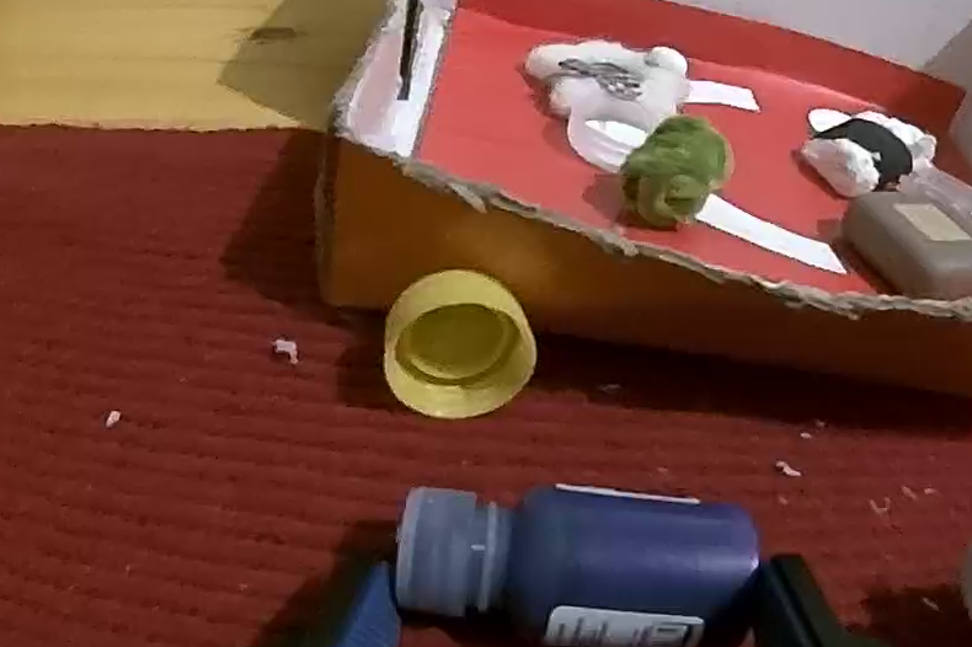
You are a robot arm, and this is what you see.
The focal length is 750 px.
Question: Would a depth camera at this viewpoint give the yellow bottle cap at (460, 353) a greater depth reading than the white plush toy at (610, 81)?
Answer: No.

Question: Knock the yellow bottle cap at (460, 353) into the white plush toy: which way does the white plush toy go on camera, left or right?
Answer: Right.

Question: If the two were slid sideways, each keeping its distance from the camera, until they overlapped in the picture, which of the dark blue bottle at (597, 570) or the white plush toy would be on top?
Answer: The dark blue bottle.

Question: If a robot used the yellow bottle cap at (460, 353)'s position as its estimate of where the white plush toy is, which way would that estimate be off in the image, left or right?
Answer: Left.

Question: After a quarter turn clockwise of the image, which of the dark blue bottle at (597, 570) or the yellow bottle cap at (460, 353) lies closer to the right edge?
Answer: The yellow bottle cap.

Question: If you swept your eyes down from the top edge of the picture, which of the dark blue bottle at (597, 570) or the yellow bottle cap at (460, 353) would you come to first?
Answer: The yellow bottle cap.

